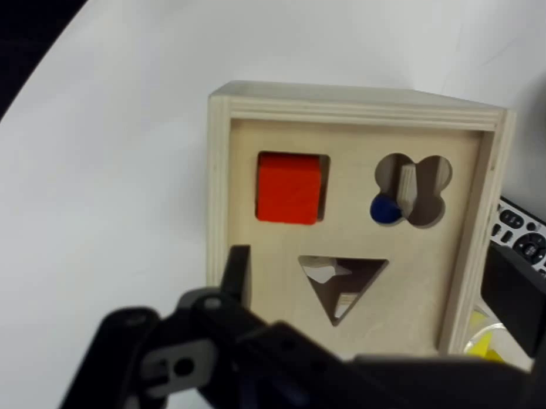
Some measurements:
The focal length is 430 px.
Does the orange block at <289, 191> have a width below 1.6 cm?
No
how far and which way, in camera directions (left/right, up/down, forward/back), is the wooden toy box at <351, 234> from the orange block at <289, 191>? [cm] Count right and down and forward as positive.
(3.2, 2.1, 1.9)
